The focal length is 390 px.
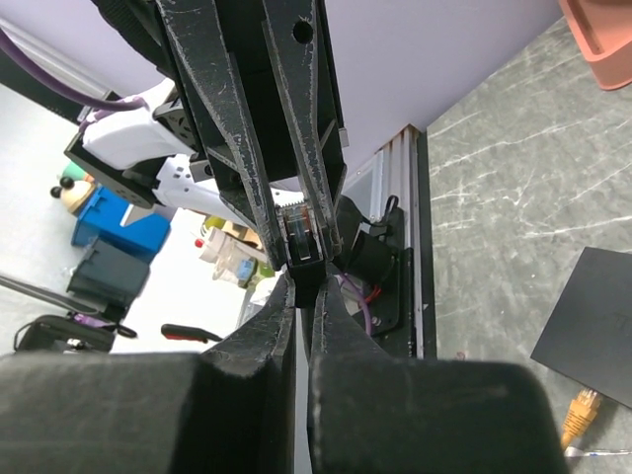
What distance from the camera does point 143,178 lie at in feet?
1.58

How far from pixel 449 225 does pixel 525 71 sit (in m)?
0.23

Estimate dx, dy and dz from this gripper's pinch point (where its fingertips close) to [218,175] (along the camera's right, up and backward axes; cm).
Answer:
(-4.2, 4.6, -2.7)

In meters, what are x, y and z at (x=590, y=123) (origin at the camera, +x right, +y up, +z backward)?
(0.269, 0.112, -0.387)

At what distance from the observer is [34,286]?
2.08 m

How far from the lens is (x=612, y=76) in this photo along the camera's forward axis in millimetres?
375

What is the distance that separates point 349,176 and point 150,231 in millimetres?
1981

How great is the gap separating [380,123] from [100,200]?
6.754 ft

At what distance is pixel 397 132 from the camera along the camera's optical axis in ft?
2.38

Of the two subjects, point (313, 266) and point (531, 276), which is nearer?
point (313, 266)

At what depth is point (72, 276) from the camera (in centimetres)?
213.0

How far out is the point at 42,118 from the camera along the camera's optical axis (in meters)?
2.25

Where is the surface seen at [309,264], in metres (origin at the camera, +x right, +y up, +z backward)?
(-0.004, -0.009, -0.124)

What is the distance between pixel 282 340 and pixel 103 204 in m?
2.51

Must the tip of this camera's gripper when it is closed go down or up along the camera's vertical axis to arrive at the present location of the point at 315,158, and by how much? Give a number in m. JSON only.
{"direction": "up", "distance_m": 0.043}

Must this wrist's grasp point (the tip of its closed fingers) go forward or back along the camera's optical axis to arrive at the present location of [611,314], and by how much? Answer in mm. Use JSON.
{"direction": "forward", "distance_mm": 117}

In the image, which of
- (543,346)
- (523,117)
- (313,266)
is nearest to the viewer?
(313,266)

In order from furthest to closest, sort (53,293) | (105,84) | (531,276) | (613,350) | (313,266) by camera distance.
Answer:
(53,293), (105,84), (531,276), (613,350), (313,266)

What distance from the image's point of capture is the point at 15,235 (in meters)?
2.09

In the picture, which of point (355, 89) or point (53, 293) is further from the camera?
point (53, 293)

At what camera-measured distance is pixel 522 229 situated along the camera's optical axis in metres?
0.40

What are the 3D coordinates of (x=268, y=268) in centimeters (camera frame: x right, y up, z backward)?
(-12.5, -7.5, -87.9)

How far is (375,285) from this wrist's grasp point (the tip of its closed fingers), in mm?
394

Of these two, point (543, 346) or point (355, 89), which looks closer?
point (543, 346)

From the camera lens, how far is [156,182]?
1.600 feet

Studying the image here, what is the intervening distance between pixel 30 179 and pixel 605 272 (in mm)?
2675

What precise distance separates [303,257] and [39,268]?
2.54 m
